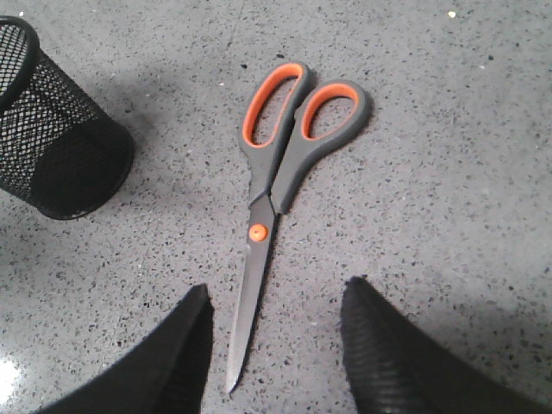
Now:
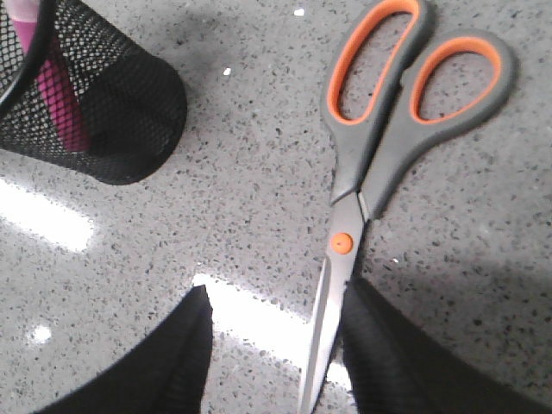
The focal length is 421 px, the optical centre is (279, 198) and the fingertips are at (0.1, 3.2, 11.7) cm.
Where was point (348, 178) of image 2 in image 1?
[261, 184]
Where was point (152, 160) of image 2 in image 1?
[100, 196]
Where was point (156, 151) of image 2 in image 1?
[104, 188]
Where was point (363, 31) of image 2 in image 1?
[266, 89]
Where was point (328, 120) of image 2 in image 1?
[243, 147]
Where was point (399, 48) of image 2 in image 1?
[291, 95]
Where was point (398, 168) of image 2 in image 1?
[297, 172]
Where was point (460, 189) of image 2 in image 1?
[342, 184]
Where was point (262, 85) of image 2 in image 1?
[194, 133]
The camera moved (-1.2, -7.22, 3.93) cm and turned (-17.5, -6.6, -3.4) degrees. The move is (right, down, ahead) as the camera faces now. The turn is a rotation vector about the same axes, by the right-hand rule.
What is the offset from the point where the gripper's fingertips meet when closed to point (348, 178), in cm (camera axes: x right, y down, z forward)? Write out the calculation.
In image 1: (261, 184)
Lens distortion: small
Without the rotation = (261, 184) rotated by (17.5, 6.6, 3.4) degrees = (315, 50)
Parallax in y = 50 − 178 = -128 px
Pixels from centre = 50 − 198 = -148 px
Depth = (focal length × move down − pixels from centre × move ahead) / parallax = (421 × (-7.22) − (-148) × 3.93) / (-128) = (-3039.62 − (-581.64)) / (-128) = -2457.98 / (-128) = 19.2 cm
Right of the camera = (x − centre x) × depth / focal length = (348 − 279) × 19.2 / 421 = 3.1 cm
Down from the camera = (y − centre y) × depth / focal length = (178 − 198) × 19.2 / 421 = -0.9 cm
Offset = (right, down, depth) − fingertips = (3.1, -0.9, 19.2) − (0.1, 3.2, 11.7) = (3.0, -4.1, 7.5) cm
Would closing now pinch that exact spot? no
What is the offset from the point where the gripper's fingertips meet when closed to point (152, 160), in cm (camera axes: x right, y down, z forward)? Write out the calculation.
In image 1: (100, 196)
Lens distortion: small
Without the rotation = (100, 196) rotated by (17.5, 6.6, 3.4) degrees = (152, 56)
Parallax in y = 56 − 160 = -104 px
Pixels from centre = 56 − 198 = -142 px
Depth = (focal length × move down − pixels from centre × move ahead) / parallax = (421 × (-7.22) − (-142) × 3.93) / (-104) = (-3039.62 − (-558.06)) / (-104) = -2481.56 / (-104) = 23.9 cm
Right of the camera = (x − centre x) × depth / focal length = (152 − 279) × 23.9 / 421 = -7.2 cm
Down from the camera = (y − centre y) × depth / focal length = (160 − 198) × 23.9 / 421 = -2.2 cm
Offset = (right, down, depth) − fingertips = (-7.2, -2.2, 23.9) − (0.1, 3.2, 11.7) = (-7.3, -5.4, 12.2) cm
Would closing now pinch that exact spot? no
